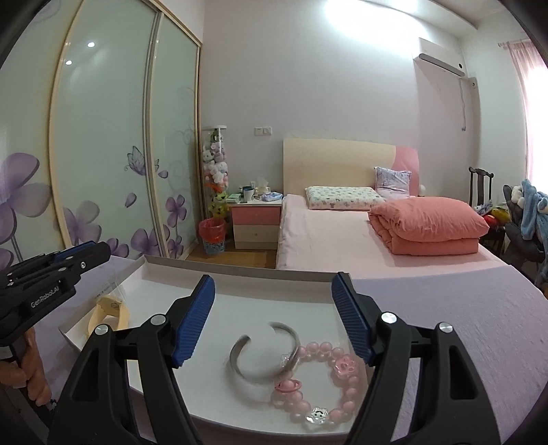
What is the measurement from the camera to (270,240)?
1.93 meters

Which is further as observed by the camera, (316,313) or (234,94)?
(234,94)

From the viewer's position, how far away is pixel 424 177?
1.93 meters

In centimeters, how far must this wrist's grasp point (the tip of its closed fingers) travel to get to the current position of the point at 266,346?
11.4

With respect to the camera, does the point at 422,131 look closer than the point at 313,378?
No

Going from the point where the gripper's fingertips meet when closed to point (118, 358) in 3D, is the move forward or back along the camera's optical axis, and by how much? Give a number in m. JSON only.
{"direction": "back", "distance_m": 0.079}

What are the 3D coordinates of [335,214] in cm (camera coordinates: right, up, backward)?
(45.7, 5.8, -152.0)

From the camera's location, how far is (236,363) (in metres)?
0.17

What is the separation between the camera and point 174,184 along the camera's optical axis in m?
1.62

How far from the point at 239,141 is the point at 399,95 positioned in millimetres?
1827

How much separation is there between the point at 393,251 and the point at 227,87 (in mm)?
2095

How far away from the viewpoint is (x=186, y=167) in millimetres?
1816

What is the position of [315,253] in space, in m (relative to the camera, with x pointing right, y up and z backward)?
(0.208, -0.156, -1.026)

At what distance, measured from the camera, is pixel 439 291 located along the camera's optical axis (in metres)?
0.25

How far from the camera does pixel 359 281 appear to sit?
11.90 inches

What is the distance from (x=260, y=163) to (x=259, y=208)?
52.4cm

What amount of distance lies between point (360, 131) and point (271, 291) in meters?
2.09

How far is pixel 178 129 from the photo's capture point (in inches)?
63.59

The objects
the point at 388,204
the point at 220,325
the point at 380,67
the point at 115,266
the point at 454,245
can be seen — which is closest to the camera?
the point at 220,325

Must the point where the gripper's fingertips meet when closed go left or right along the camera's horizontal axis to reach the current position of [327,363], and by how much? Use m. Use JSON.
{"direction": "right", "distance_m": 0.050}

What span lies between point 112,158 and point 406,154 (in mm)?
2521

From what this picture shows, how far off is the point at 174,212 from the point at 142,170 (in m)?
0.51

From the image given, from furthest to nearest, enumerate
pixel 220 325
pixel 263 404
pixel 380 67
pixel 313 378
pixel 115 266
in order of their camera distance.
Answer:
pixel 380 67 → pixel 115 266 → pixel 220 325 → pixel 313 378 → pixel 263 404

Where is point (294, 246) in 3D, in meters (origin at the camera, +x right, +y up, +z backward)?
(0.105, -0.127, -1.101)

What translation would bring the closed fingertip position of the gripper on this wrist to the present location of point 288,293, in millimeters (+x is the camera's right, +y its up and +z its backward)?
(19, -60, -144)

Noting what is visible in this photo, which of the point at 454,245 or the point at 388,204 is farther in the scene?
the point at 388,204

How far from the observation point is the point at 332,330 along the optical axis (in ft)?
0.70
